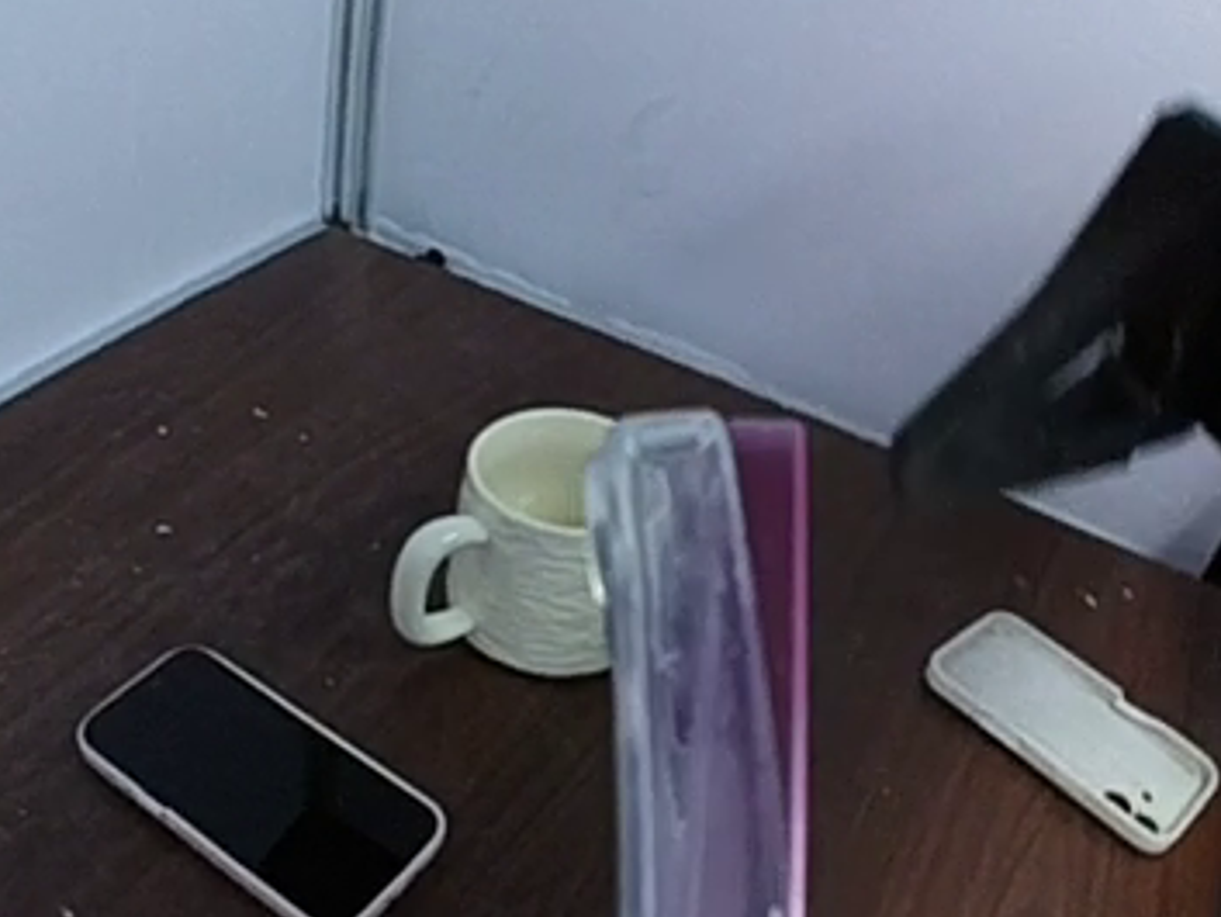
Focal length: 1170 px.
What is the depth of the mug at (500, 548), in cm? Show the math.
Real span ≈ 11.0 cm
Edge pixels: (499, 661), (502, 419)
Apparent span = √((502 - 499)² + (661 - 419)²) = 242 px
Depth = focal length × real span / apparent span = 1170 × 11.0 / 242 = 53.2 cm
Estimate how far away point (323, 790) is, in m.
0.430
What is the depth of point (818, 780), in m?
0.502
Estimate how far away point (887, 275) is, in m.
0.747
